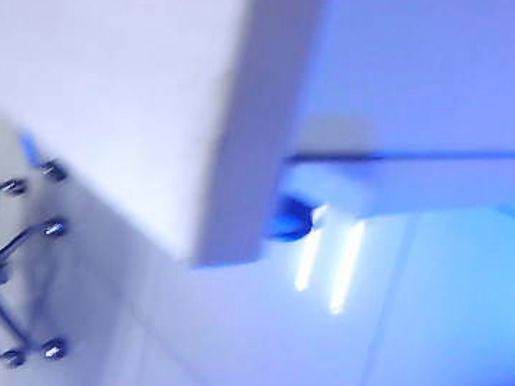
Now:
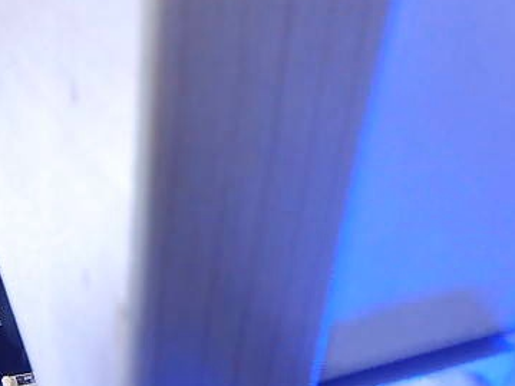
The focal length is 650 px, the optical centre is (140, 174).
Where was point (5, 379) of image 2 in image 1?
out of view
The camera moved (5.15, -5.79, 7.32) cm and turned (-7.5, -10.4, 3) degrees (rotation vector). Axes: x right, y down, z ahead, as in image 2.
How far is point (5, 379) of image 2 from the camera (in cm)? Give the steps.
Match in image 1: out of view, so can't triangulate
Depth ~ 351.1 cm
